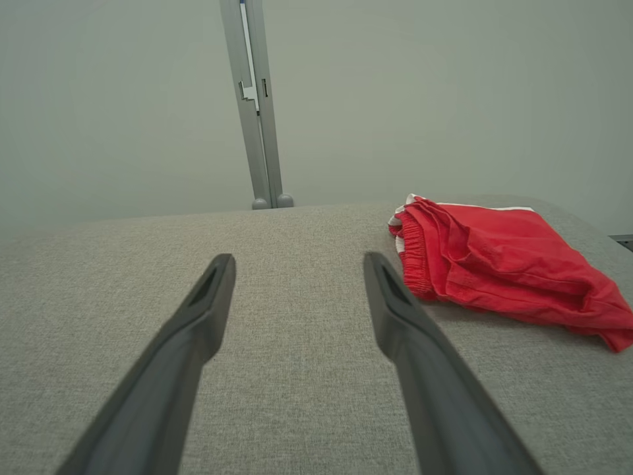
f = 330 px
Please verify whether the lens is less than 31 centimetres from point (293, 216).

No.

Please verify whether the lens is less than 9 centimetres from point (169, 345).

Yes.

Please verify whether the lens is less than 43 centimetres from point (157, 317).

Yes.

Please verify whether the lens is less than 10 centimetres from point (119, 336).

No.

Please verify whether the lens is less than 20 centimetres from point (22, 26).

No.

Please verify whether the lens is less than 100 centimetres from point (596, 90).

Yes.

